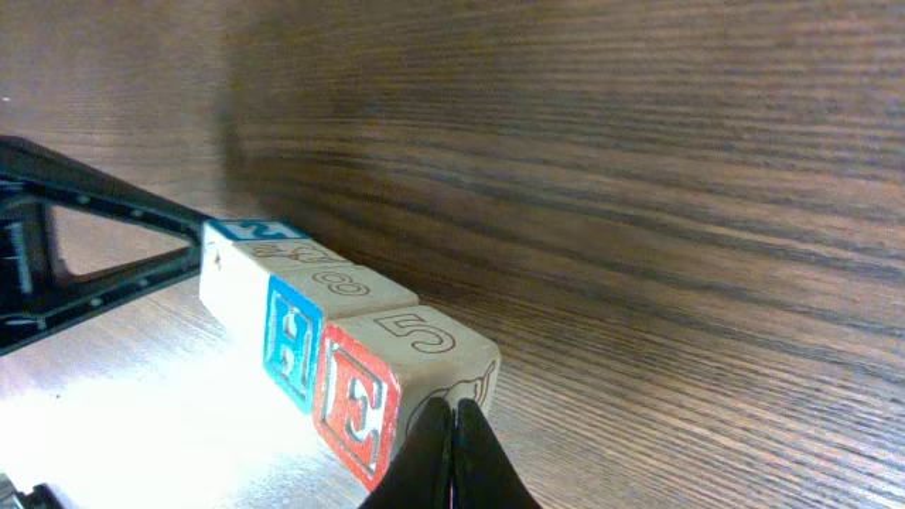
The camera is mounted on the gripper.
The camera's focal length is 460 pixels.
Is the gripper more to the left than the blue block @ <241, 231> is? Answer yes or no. No
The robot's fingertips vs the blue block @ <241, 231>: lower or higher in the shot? Lower
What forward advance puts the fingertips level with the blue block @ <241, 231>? 8.3 centimetres
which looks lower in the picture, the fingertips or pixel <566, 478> Pixel <566, 478>
